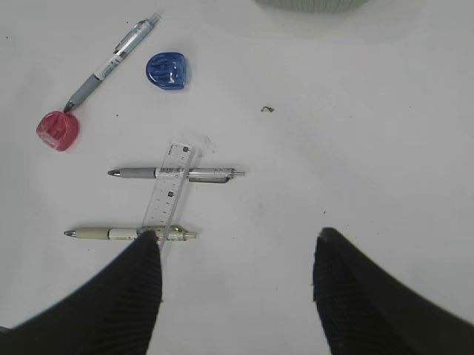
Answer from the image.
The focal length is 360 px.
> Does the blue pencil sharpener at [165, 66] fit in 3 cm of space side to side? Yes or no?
No.
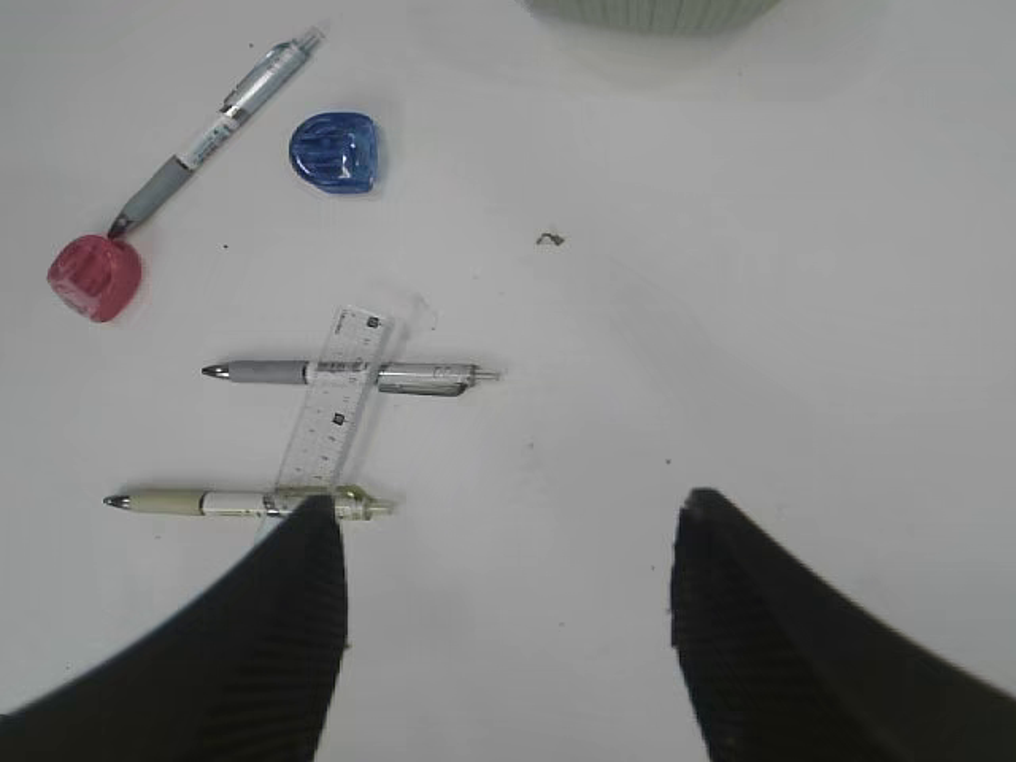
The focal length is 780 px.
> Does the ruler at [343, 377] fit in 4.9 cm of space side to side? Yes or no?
Yes.
